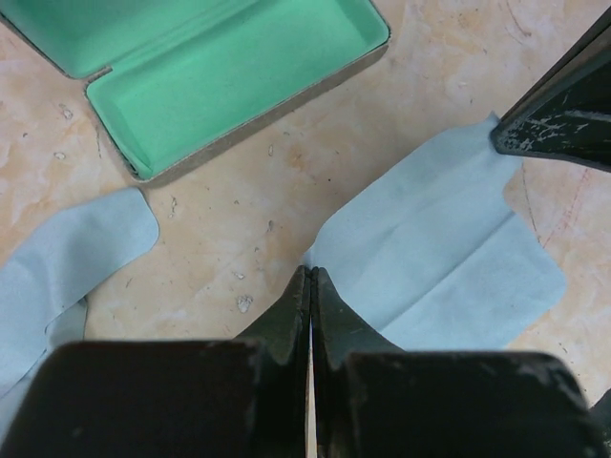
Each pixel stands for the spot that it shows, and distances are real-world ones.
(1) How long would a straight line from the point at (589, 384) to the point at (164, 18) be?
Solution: 29.8 centimeters.
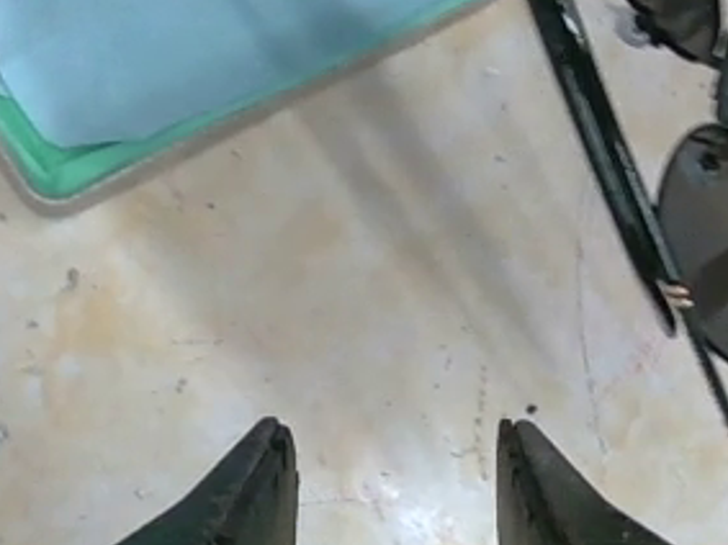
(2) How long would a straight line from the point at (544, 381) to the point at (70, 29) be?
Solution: 16.1 centimeters.
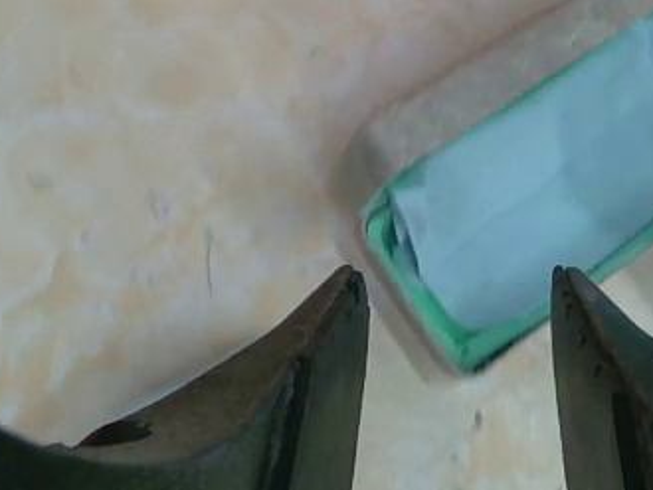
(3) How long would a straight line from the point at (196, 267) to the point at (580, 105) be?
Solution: 14.6 centimeters.
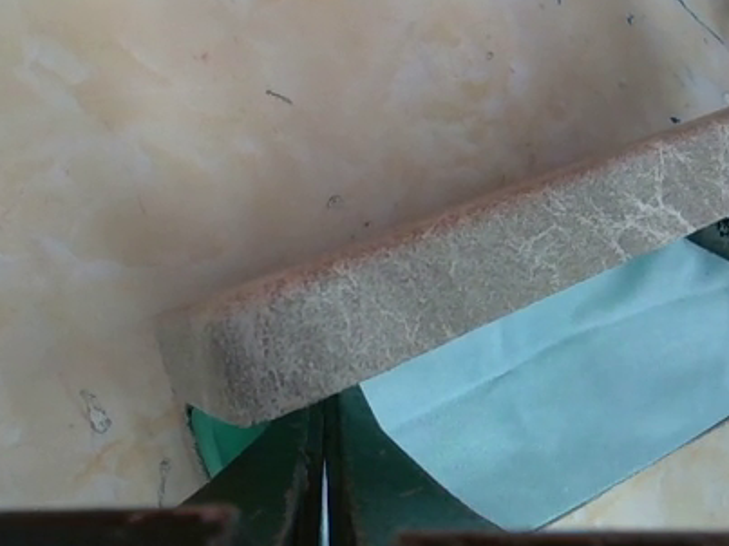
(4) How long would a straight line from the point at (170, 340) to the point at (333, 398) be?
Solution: 5.1 centimeters.
